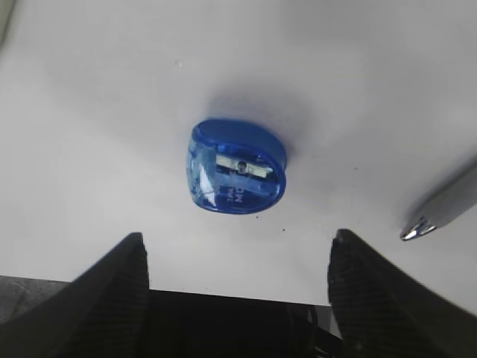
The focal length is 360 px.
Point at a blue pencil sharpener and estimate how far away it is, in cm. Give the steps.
Position in the image: (235, 158)
Edge pixels: (187, 163), (284, 169)
Size in the image = sqrt((284 - 187)^2 + (169 - 163)^2) = 97 px
Real size ≈ 3.9 cm
Distance = focal length * real size / size in the image = 360 * 3.9 / 97 = 14.5 cm
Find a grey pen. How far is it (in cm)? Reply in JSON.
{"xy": [449, 203], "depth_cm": 14.8}
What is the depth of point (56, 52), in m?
0.142
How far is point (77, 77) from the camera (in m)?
0.147
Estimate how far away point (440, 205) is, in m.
0.150
